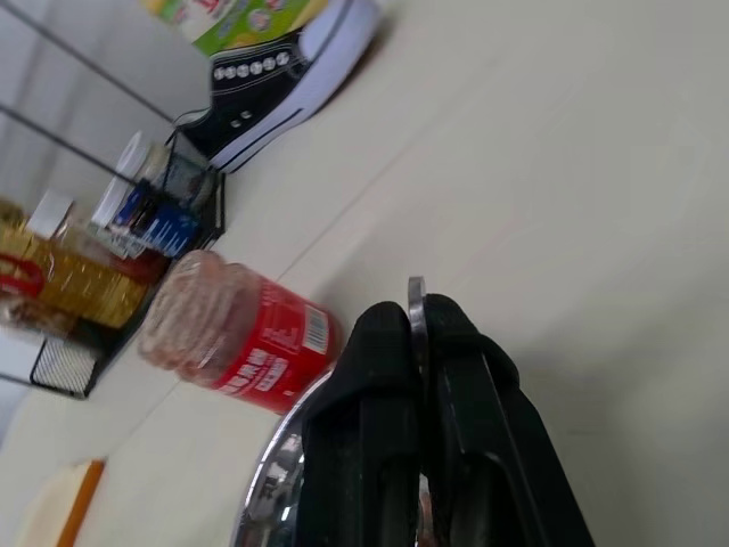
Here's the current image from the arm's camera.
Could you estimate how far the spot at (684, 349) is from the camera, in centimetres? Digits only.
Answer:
12.1
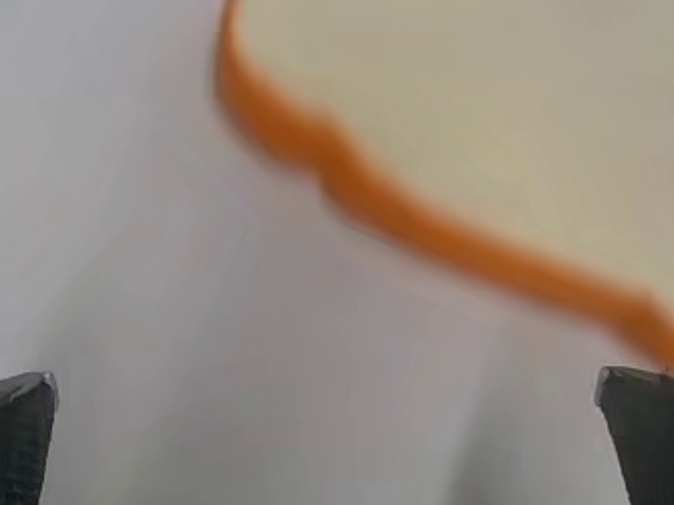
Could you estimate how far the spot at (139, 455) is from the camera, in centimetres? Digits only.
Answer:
12.6
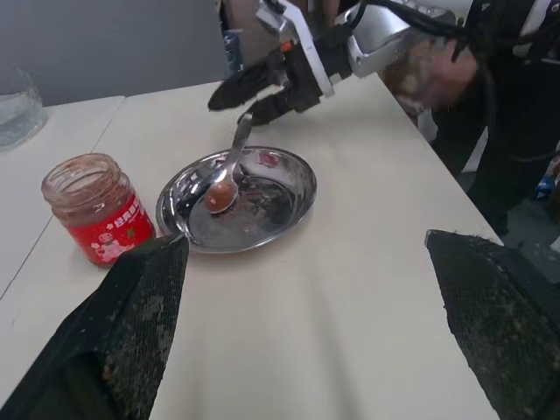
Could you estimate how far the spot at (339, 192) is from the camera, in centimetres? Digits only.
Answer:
31.4
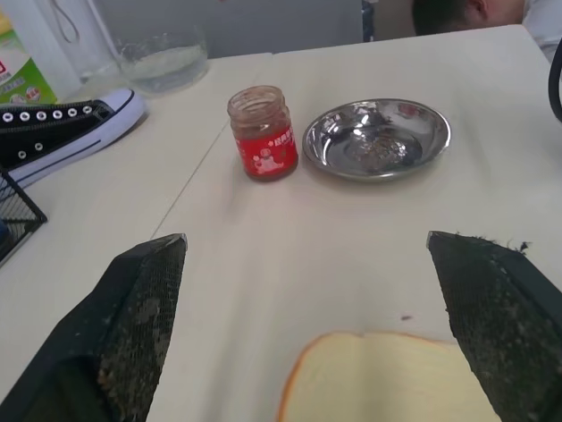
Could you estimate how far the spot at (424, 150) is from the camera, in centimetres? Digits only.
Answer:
33.3
